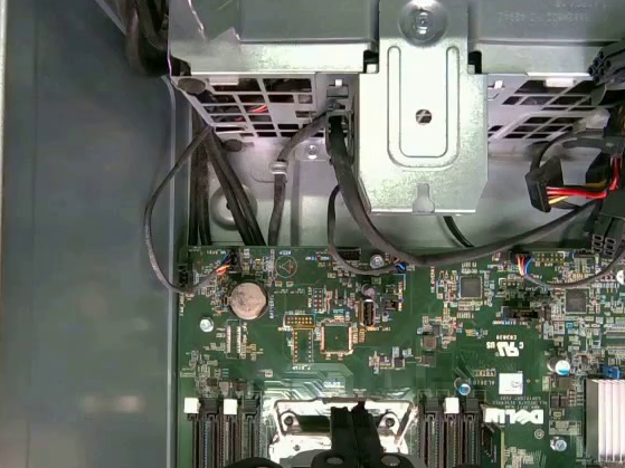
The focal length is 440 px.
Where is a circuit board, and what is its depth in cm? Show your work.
Pixel: (472, 361)
Edge pixels: (178, 365), (586, 387)
Apparent span = sqrt((586 - 178)^2 + (387 - 365)^2) = 409 px
True span ≈ 22.7 cm
Depth = focal length * true span / apparent span = 440 * 22.7 / 409 = 24.4 cm
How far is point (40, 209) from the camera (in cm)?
12.5
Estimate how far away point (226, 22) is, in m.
0.167
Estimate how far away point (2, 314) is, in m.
0.101
